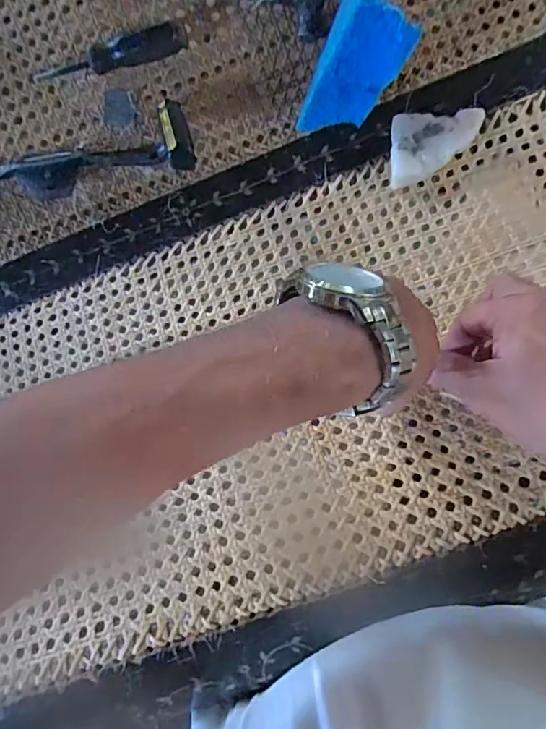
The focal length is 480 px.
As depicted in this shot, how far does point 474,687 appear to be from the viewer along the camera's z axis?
9.80 inches

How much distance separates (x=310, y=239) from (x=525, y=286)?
6.83 inches

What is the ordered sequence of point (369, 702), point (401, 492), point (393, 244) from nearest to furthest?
point (369, 702)
point (401, 492)
point (393, 244)

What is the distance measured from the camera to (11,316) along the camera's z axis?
0.445 meters

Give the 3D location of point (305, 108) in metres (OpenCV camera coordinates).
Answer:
(0.026, -0.209, 0.397)

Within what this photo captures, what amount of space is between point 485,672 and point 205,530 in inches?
7.52

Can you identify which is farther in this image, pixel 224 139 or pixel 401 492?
pixel 224 139

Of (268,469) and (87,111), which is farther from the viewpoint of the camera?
(87,111)

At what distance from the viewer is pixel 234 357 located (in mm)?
187

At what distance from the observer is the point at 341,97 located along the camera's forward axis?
39.3cm

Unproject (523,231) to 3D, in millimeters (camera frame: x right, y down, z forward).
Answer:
(196, -104, 378)

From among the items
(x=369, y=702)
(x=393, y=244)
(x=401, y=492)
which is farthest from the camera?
(x=393, y=244)

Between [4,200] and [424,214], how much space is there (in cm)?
36.4

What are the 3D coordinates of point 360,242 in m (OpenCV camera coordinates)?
(0.072, -0.100, 0.398)

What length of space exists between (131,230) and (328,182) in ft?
0.589

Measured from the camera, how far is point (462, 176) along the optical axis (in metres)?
0.399

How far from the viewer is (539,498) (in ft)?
1.014

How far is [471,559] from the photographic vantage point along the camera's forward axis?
31.4 cm

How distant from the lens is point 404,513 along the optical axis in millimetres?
323

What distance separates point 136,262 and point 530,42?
1.241ft

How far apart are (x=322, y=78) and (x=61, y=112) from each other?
0.226 m

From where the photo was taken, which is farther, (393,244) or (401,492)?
(393,244)

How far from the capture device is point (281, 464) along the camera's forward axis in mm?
354
